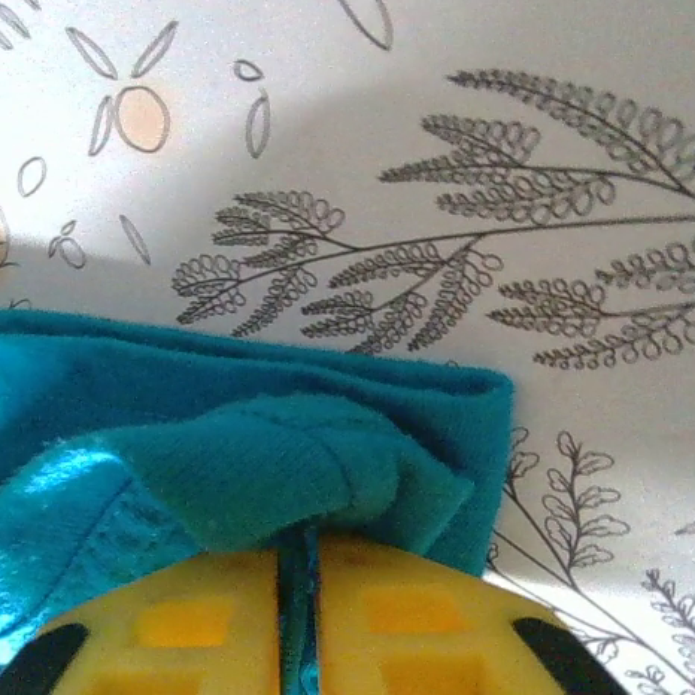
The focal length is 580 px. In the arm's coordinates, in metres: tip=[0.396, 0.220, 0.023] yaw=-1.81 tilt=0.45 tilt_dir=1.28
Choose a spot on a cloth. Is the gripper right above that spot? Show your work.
Cloth: pixel (172, 467)
Spot straight below the gripper: (298, 558)
Error right in the picture ≈ -0.012 m
Error up in the picture ≈ 0.024 m
Picture right, in the arm's axes = (cos(yaw), sin(yaw)) = (cos(-1.81), sin(-1.81)) = (-0.237, -0.972)
Picture up, in the arm's axes = (-sin(yaw), cos(yaw)) = (0.972, -0.237)
Move = error right × picture right + error up × picture up = -0.012 × (-0.237, -0.972) + 0.024 × (0.972, -0.237) = (0.026, 0.006) m
Target = tip + move = (0.396, 0.220) + (0.026, 0.006) = (0.422, 0.226) m
Distance to move = √(0.026² + 0.006²) = 0.027 m
Lined up (within 0.02 m)? 0.027 ≥ 0.02, so no
